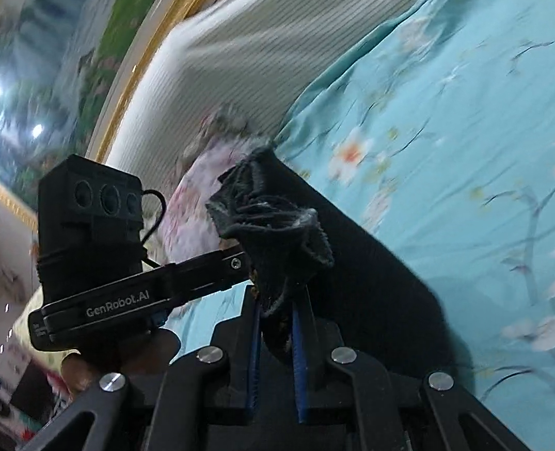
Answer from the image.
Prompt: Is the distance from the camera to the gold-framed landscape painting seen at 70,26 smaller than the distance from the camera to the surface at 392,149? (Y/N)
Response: N

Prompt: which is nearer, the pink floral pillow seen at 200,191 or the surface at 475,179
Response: surface at 475,179

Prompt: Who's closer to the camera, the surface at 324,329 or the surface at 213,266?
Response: surface at 324,329

